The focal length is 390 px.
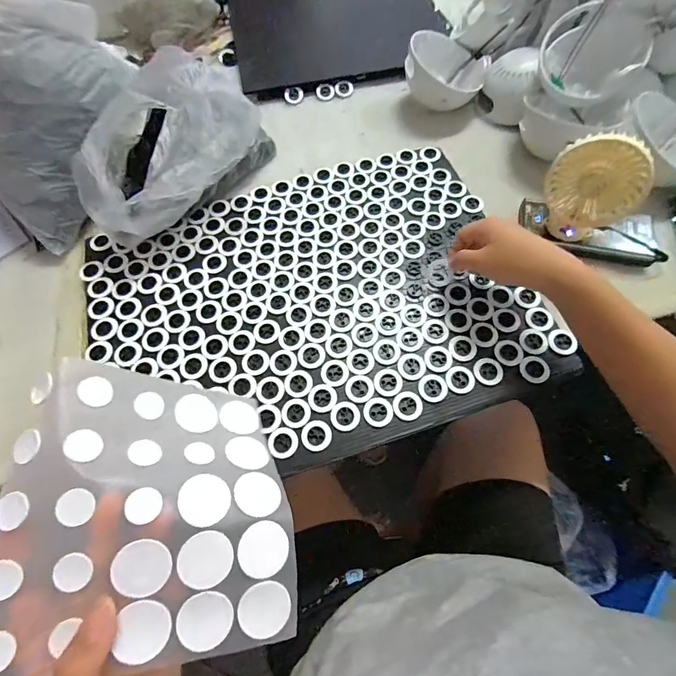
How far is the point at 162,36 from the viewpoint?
66.0cm

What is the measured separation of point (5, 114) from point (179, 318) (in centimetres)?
27.4

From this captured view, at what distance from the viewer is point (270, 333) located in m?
0.42

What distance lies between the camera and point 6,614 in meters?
0.18

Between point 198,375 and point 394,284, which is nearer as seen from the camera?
point 198,375

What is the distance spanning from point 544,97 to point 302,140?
0.33 meters

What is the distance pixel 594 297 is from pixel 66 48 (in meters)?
0.58

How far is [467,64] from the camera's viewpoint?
1.874 ft

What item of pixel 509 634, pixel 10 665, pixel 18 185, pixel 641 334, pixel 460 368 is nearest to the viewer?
pixel 10 665

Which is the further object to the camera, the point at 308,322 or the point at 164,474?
the point at 308,322

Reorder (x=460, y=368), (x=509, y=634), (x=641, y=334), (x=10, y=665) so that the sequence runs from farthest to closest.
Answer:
1. (x=460, y=368)
2. (x=641, y=334)
3. (x=509, y=634)
4. (x=10, y=665)

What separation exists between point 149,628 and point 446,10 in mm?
937

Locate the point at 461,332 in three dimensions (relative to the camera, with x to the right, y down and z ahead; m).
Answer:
(0.131, -0.006, 0.410)

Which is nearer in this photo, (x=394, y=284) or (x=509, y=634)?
(x=509, y=634)

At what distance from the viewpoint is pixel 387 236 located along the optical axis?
471 millimetres

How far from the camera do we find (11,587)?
0.610ft

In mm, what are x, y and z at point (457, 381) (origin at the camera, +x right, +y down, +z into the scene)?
(120, 43, 386)

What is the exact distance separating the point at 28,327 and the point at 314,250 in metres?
0.34

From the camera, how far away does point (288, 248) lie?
466 mm

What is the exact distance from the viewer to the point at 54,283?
18.02 inches

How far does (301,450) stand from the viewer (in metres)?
0.36

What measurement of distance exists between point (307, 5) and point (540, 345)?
754 mm

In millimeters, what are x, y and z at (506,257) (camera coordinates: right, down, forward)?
(154, -74, 354)
